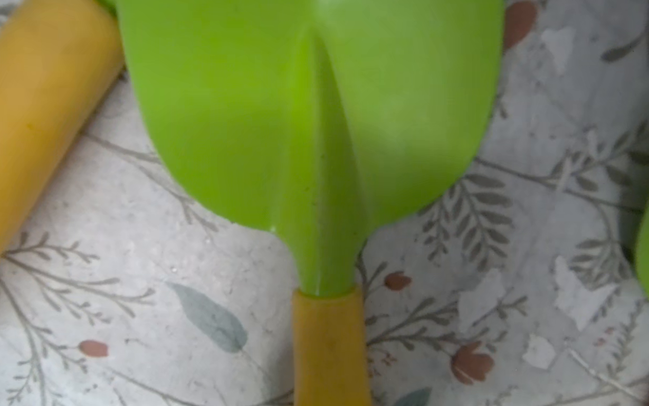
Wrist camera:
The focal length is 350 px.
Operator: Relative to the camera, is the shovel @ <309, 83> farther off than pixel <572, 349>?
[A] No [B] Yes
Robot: A
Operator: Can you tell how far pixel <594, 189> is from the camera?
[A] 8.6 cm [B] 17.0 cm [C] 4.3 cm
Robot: A
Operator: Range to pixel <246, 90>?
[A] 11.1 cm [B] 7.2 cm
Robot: B
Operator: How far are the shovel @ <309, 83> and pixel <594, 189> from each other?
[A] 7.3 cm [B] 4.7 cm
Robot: A
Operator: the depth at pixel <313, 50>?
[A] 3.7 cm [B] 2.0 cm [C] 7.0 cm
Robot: C
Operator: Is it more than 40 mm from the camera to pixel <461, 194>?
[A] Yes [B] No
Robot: A
